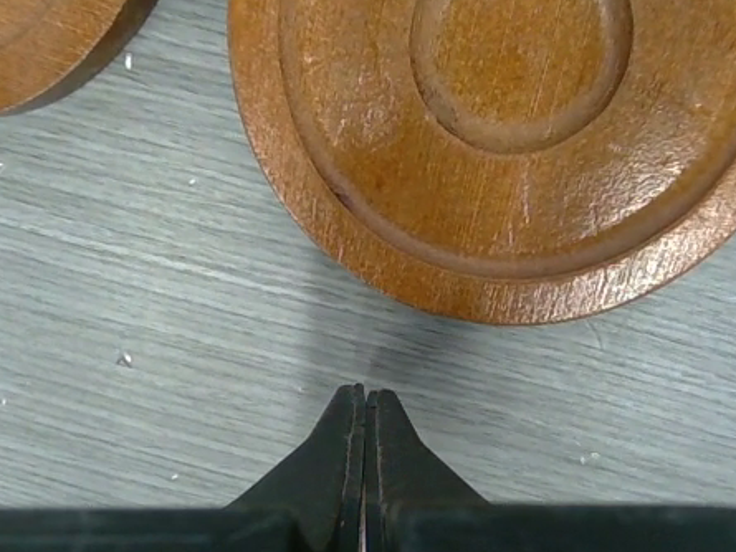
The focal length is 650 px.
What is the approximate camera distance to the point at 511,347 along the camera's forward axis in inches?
5.82

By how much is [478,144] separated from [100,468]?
131 millimetres

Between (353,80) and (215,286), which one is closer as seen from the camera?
(353,80)

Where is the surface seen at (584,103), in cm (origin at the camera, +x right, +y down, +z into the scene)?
(4.1, -3.2, 12.4)

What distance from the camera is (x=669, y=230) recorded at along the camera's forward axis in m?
0.125

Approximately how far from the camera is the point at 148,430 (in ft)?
0.553

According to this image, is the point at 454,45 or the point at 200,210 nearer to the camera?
the point at 454,45

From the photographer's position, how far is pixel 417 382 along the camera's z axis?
0.154 meters

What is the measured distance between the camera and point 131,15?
0.438 feet

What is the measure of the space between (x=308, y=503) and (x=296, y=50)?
8.6 centimetres

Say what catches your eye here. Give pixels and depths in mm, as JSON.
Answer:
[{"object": "wooden coaster", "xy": [533, 103], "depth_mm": 126}]

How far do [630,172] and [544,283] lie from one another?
2.7 centimetres

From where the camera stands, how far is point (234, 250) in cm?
15.1

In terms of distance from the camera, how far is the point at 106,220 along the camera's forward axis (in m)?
0.153

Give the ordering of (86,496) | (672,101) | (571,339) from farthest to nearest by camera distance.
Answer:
(86,496)
(571,339)
(672,101)

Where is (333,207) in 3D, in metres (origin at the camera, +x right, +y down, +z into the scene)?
(-0.007, -0.014, 0.134)

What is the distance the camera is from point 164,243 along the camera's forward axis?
0.501ft
